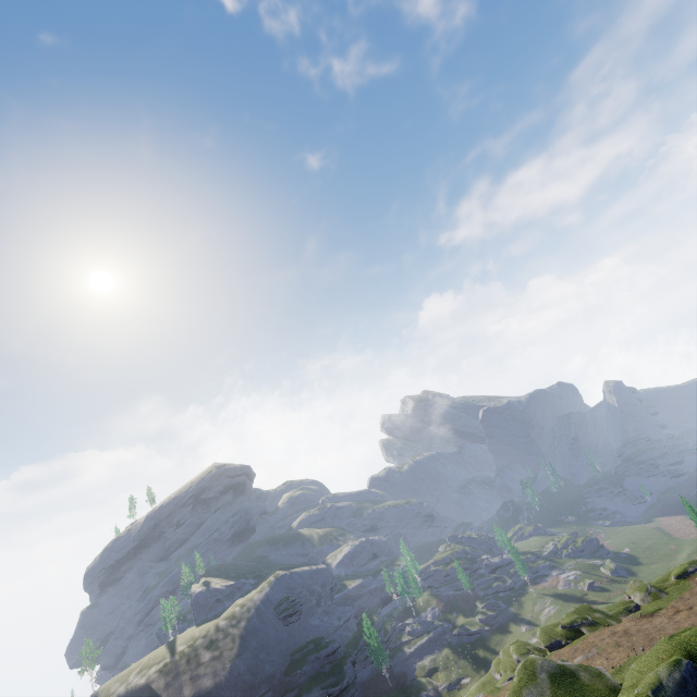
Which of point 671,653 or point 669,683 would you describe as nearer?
point 669,683

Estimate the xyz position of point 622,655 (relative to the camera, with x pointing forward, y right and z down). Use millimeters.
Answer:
(39094, 30725, 34390)

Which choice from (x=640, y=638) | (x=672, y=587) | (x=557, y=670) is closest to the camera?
(x=557, y=670)

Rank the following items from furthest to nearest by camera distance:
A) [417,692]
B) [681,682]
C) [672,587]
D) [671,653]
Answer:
[417,692] → [672,587] → [671,653] → [681,682]

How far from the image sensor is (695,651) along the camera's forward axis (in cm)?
2486

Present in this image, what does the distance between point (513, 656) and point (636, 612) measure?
18072mm

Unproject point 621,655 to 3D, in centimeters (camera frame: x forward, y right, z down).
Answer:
(3916, 3065, 3445)

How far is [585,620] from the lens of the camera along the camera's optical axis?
154 feet

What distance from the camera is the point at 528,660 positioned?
31.6 meters

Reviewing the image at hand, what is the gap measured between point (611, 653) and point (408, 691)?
60.3 metres

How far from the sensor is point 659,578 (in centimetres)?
5284

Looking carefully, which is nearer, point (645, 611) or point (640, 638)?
point (640, 638)

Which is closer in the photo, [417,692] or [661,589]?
[661,589]

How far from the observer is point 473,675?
77.8m

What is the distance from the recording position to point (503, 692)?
41312mm

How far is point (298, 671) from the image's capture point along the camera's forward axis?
79562mm

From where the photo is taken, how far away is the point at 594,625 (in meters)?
46.1

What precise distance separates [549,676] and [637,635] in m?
21.8

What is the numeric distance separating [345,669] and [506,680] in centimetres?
5211

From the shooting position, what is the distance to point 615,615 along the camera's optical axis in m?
47.8

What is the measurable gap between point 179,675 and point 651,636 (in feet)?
295

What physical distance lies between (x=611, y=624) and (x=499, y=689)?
689 inches

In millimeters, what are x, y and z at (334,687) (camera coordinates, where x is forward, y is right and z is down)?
(76312, -2981, 74285)
